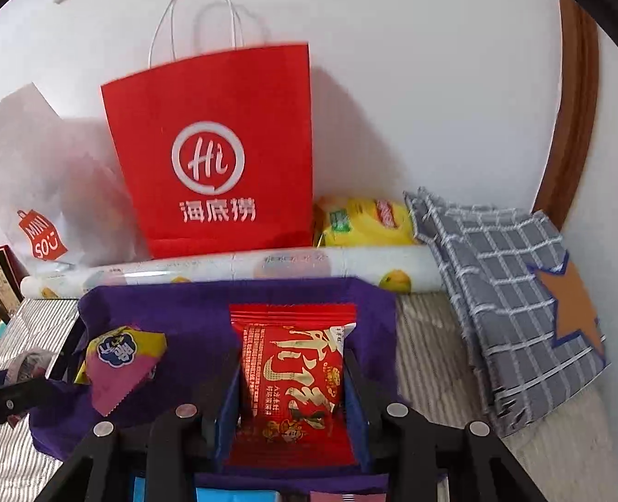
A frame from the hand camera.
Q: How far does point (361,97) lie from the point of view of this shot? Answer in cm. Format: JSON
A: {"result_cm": 34.7}
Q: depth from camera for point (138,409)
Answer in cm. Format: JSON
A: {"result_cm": 19.9}
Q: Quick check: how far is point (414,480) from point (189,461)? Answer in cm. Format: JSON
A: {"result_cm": 5.8}
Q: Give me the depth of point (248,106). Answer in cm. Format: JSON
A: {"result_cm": 24.8}
